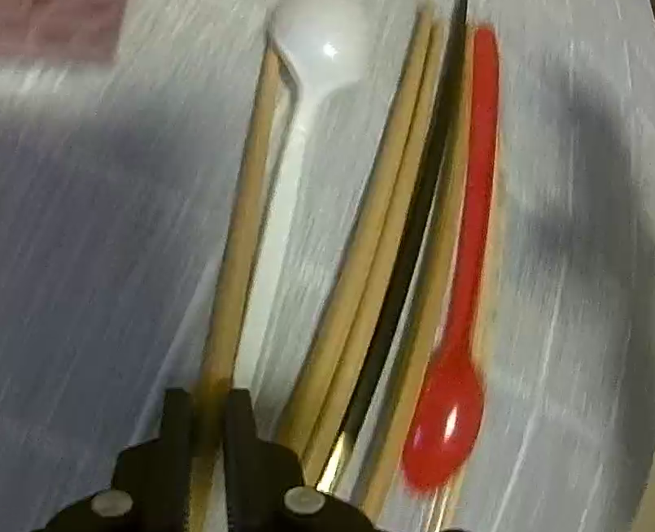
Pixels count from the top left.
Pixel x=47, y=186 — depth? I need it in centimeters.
About 11.3 centimeters.

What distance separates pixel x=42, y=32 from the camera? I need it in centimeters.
About 10.1 centimeters.

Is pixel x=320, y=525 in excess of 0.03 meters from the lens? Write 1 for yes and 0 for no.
1

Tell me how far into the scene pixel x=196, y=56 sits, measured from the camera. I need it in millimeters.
About 139 millimeters.

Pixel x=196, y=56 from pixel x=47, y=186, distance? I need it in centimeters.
About 6.1 centimeters.

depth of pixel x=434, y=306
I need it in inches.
About 6.4 inches.

